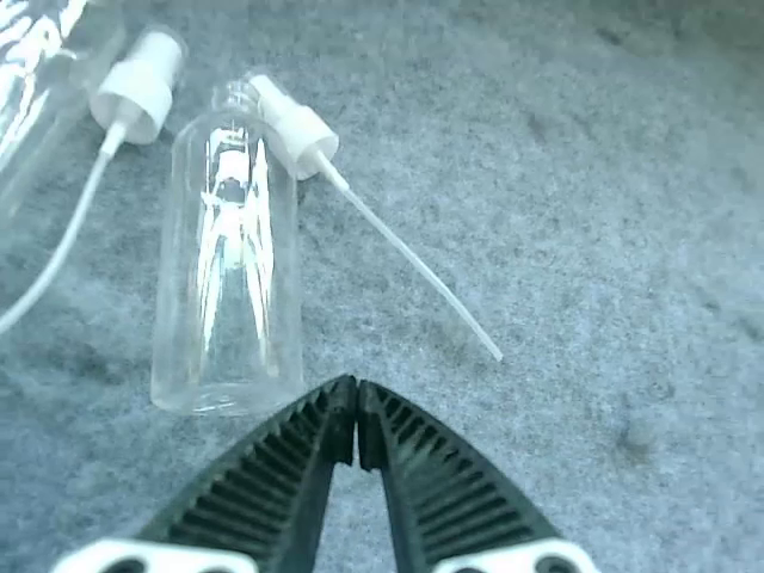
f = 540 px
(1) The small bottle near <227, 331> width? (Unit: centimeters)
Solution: 5 cm
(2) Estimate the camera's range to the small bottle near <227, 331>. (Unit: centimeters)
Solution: 18 cm
